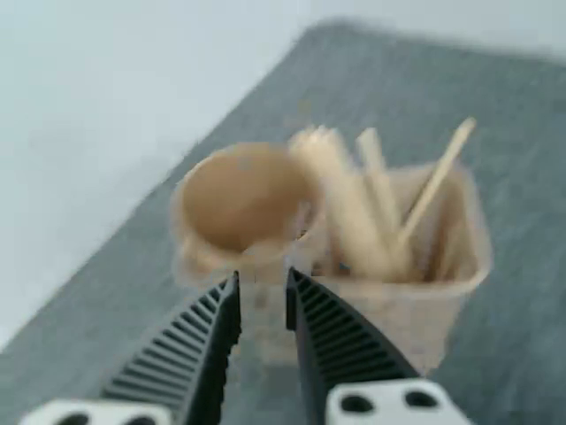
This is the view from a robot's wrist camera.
[request] How far back from the lens is the spot at (240, 113)? Round it. Tell me briefly.
[reply] It's about 0.63 m away.
[request] How far away does the spot at (497, 185) sit from the point where this was shot? Round it. Tell me briefly.
[reply] Close to 0.44 m.
[request] Measure how much further back the spot at (105, 269) is relative to the spot at (327, 339). Round it. Tell me briefly.
[reply] Roughly 0.37 m.
